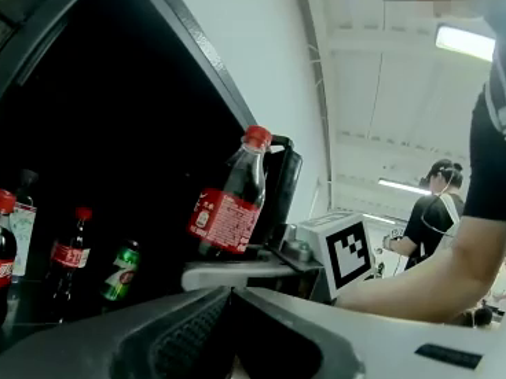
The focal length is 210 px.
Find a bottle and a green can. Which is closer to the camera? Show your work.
Bottle: pixel (228, 206), depth ≈ 17.9 cm
Green can: pixel (125, 265), depth ≈ 33.6 cm
Comparison: 17.9 < 33.6
Closer: bottle
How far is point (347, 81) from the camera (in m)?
2.113
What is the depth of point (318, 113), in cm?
252.8
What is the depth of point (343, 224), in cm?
17.6
